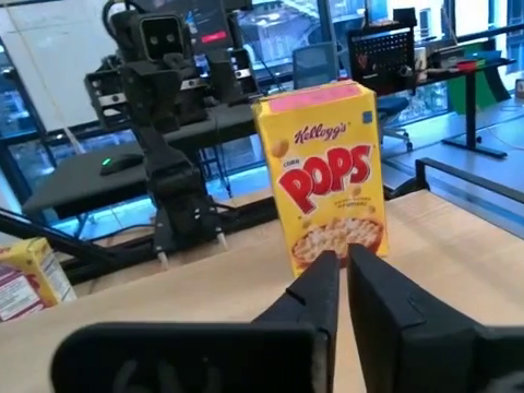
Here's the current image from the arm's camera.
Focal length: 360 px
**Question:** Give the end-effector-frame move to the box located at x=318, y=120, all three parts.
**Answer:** left: 0.5 cm, up: 2.4 cm, forward: 12.2 cm

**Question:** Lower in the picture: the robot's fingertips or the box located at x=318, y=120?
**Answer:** the robot's fingertips

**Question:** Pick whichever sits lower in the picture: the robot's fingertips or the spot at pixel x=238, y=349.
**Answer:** the spot at pixel x=238, y=349

